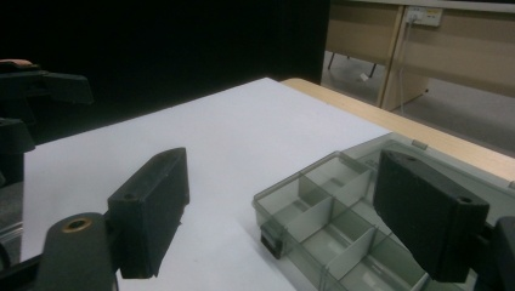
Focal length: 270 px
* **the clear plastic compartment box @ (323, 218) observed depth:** 0.27 meters.
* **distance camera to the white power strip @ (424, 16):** 1.36 meters.
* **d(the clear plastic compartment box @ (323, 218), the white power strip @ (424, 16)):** 1.54 meters.
